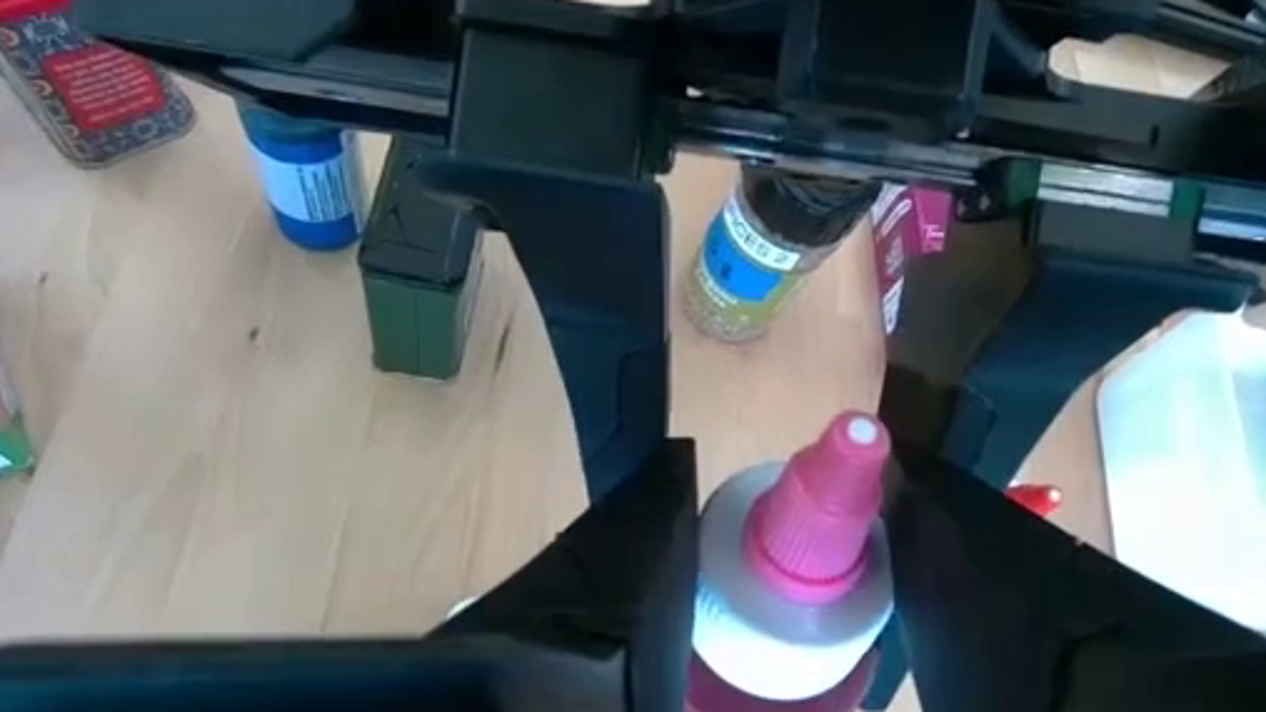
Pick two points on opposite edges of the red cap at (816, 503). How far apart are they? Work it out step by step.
True size ≈ 1.2 cm
Edges: (770, 492), (874, 518)
Apparent size = √((874 − 770)² + (518 − 492)²) = 107 px
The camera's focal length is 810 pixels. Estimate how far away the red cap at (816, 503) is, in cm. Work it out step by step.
Distance = focal length × true size ÷ apparent size = 810 × 1.2 ÷ 107 = 9.1 cm
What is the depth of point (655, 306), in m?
0.11
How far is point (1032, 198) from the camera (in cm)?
10.8
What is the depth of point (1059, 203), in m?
0.10
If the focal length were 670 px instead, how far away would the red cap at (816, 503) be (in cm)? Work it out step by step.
Distance = focal length × true size ÷ apparent size = 670 × 1.2 ÷ 107 = 7.5 cm
